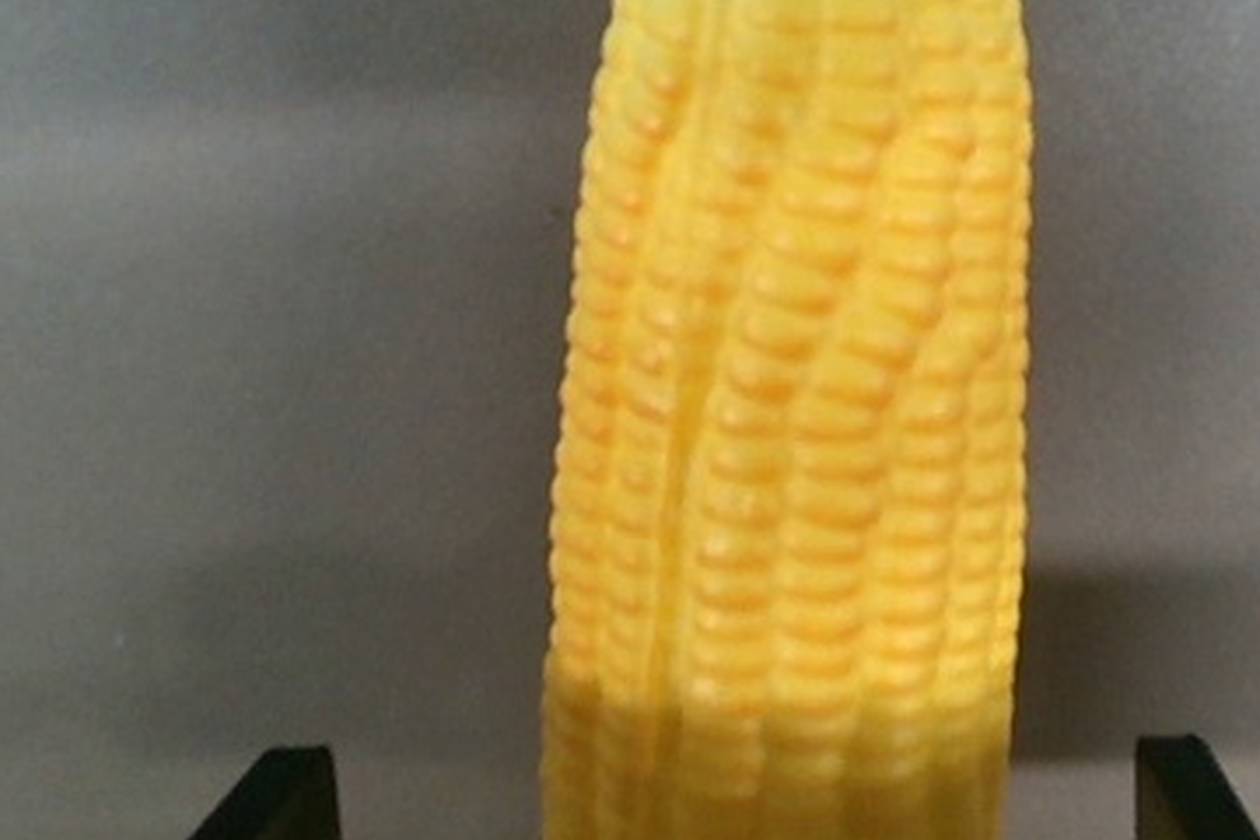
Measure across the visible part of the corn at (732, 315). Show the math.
Physical size ~ 4.5 cm
Opposite edges: (571, 308), (1025, 329)
Size in the image = sqrt((1025 - 571)**2 + (329 - 308)**2) = 454 px
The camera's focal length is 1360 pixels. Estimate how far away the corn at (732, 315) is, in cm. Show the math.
Distance from the camera = focal length * physical size / size in the image = 1360 * 4.5 / 454 = 13.5 cm
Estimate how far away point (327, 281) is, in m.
0.165
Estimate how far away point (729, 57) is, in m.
0.123
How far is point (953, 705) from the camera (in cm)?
13.4
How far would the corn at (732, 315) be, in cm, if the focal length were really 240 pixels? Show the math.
Distance from the camera = focal length * physical size / size in the image = 240 * 4.5 / 454 = 2.4 cm
